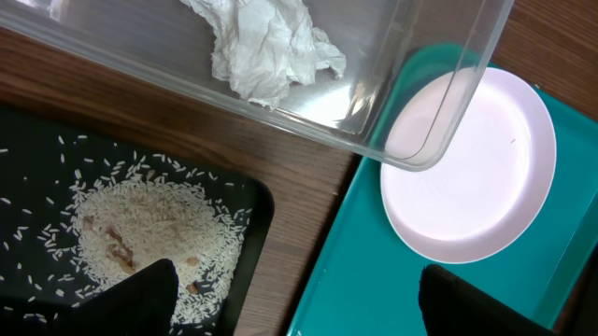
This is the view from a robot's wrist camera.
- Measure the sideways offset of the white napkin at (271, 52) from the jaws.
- Left 19 millimetres
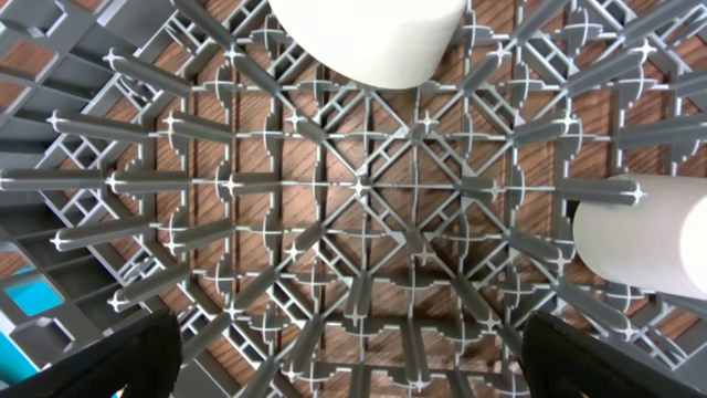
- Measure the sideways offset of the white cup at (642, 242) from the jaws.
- Right 155 millimetres
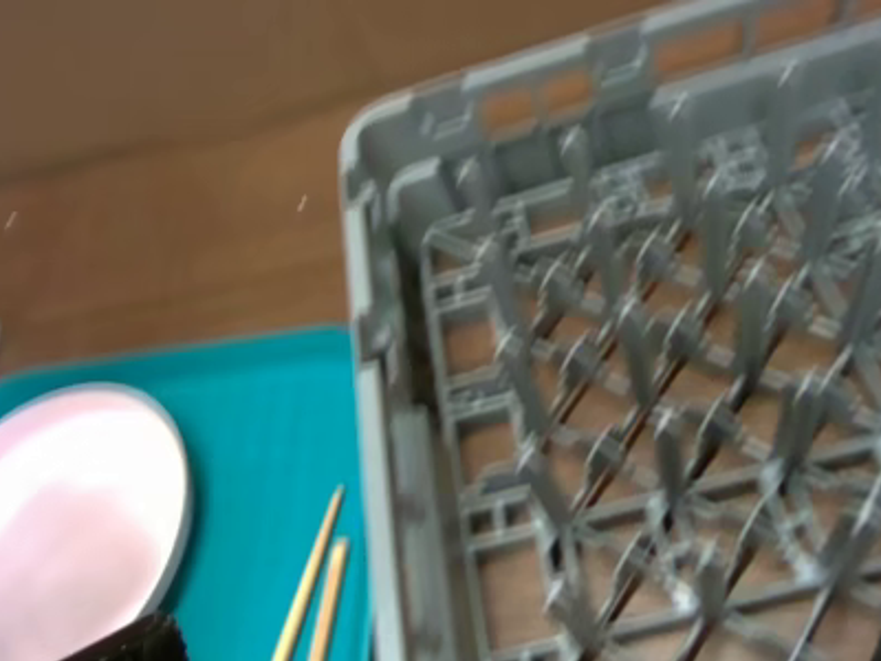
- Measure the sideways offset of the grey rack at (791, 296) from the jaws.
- Right 127 millimetres
